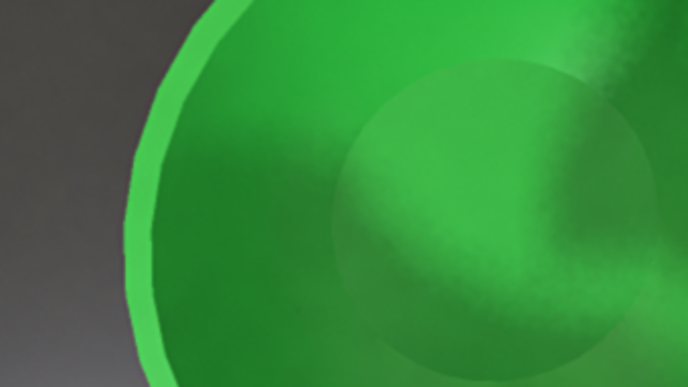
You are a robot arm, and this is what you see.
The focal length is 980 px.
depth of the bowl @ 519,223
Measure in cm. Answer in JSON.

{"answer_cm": 14.0}

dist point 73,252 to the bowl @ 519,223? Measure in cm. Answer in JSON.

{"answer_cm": 6.5}

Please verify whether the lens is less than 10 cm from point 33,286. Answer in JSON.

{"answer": false}

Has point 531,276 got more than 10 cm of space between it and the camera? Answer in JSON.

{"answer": true}

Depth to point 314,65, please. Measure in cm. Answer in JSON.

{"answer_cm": 12.9}

